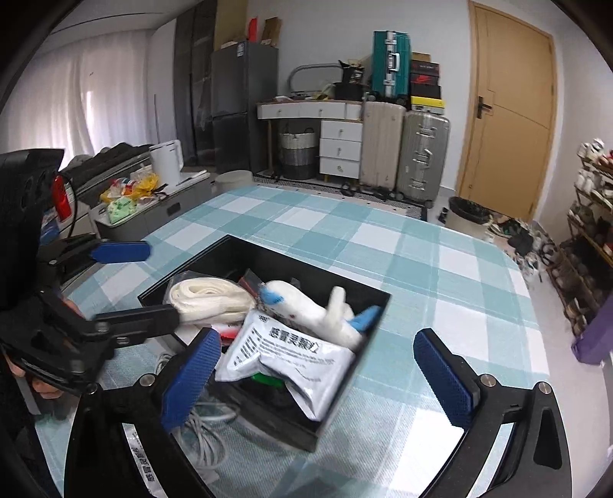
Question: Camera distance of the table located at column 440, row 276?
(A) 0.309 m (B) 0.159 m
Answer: (A) 0.309 m

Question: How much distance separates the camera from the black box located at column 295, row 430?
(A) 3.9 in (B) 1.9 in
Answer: (A) 3.9 in

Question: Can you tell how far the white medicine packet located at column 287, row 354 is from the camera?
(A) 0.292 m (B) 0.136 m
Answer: (B) 0.136 m

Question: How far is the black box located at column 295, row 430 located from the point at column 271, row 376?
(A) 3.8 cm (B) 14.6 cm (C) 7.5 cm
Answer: (A) 3.8 cm

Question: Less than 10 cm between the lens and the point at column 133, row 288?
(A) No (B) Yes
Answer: (A) No

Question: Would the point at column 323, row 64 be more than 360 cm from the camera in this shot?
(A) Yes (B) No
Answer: (B) No

